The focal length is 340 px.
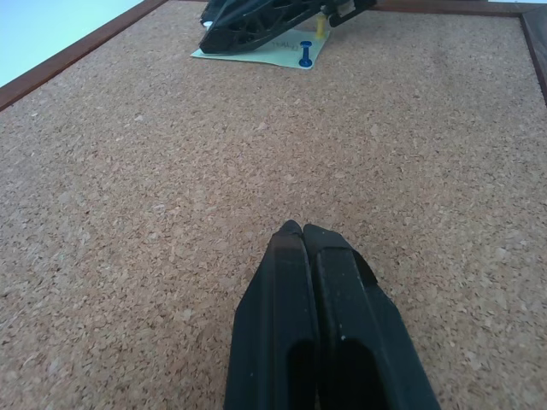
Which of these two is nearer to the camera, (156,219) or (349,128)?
(156,219)

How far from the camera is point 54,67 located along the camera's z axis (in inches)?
8.02

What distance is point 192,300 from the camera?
9.7cm

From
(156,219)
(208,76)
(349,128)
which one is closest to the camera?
(156,219)

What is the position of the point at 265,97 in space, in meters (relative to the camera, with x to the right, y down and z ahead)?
(-0.004, -0.054, 0.166)

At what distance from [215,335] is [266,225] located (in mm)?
39

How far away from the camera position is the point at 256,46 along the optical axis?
0.645ft

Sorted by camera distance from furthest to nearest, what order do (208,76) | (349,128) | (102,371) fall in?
(208,76)
(349,128)
(102,371)

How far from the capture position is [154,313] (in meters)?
0.095

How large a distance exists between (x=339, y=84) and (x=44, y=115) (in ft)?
0.497

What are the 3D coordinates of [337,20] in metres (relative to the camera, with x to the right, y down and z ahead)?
(0.037, -0.108, 0.194)

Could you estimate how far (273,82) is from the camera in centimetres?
17.6

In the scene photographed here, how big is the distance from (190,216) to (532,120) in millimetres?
148

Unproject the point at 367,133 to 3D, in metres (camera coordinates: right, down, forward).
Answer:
(0.040, -0.031, 0.143)

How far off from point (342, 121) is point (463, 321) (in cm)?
9.4

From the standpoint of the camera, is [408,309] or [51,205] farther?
[51,205]

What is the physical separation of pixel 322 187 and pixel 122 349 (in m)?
0.081

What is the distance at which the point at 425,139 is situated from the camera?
138 mm

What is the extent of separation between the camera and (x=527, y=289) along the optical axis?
0.308ft

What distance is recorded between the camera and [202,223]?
0.116 metres

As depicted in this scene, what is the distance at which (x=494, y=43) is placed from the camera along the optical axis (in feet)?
0.626

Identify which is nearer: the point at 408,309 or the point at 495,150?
the point at 408,309

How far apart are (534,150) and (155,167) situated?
0.493ft
